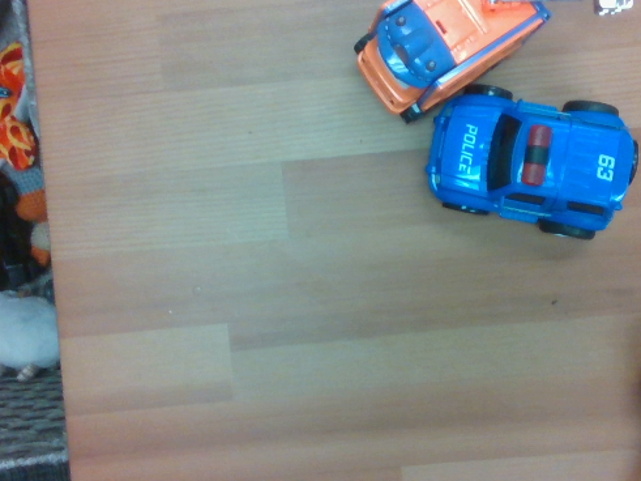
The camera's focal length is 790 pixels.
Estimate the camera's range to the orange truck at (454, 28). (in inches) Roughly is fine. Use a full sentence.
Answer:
The distance between the lens and the orange truck at (454, 28) is 14 inches.
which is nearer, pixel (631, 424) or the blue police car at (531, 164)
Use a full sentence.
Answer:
Of pixel (631, 424) and the blue police car at (531, 164), the lower depth value goes to the blue police car at (531, 164).
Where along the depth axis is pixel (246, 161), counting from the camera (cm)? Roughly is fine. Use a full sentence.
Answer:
In camera coordinates, pixel (246, 161) has a depth of 42 centimetres.
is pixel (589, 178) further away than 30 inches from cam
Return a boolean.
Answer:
False
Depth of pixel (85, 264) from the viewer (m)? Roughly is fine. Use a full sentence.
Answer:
The distance between the lens and pixel (85, 264) is 0.43 metres.
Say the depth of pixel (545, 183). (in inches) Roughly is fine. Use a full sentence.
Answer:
In this image, the depth of pixel (545, 183) is roughly 14 inches.
